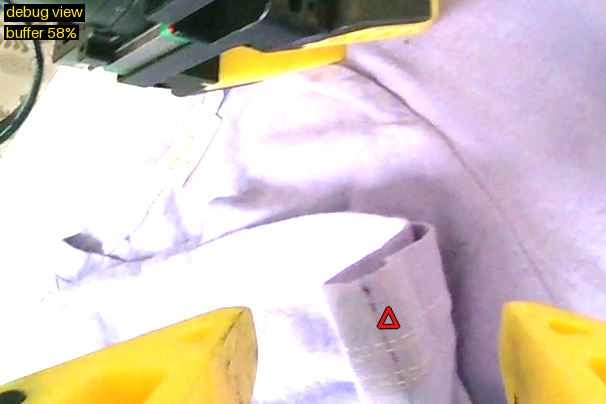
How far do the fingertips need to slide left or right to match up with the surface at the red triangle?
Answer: I'd say 3 mm to the right.
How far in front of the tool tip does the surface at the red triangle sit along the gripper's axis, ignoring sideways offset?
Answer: 31 mm more.
